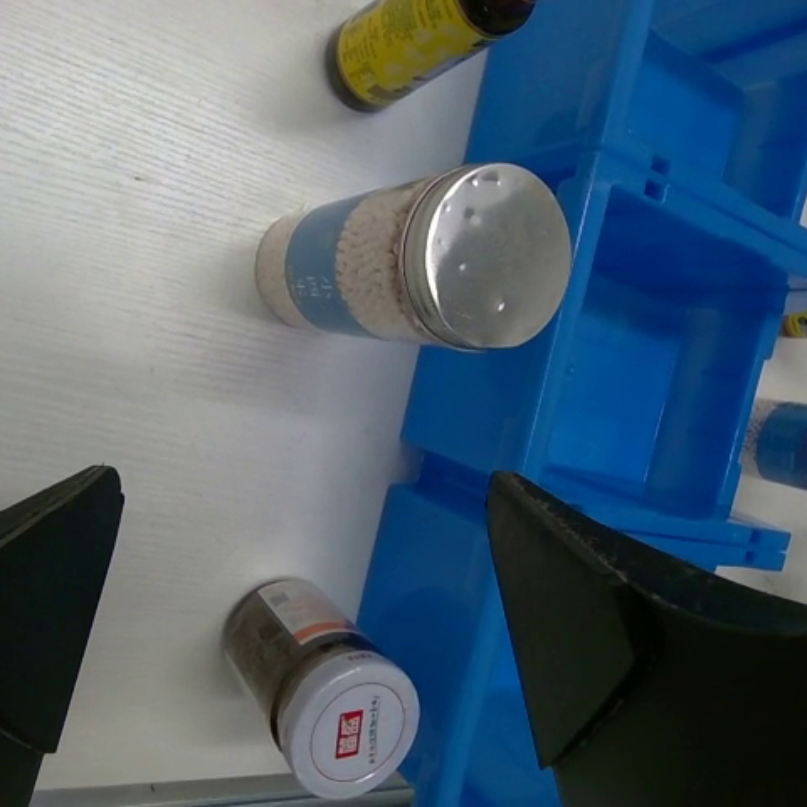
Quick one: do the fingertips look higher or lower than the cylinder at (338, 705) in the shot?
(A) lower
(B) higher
(B) higher
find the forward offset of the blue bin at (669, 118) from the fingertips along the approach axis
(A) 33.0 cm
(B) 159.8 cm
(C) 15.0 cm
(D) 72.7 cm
(A) 33.0 cm
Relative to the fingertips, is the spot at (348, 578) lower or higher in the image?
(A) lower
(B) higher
(A) lower
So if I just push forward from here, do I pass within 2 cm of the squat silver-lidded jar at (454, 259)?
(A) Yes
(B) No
(B) No
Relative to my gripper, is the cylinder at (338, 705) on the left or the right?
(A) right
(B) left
(A) right
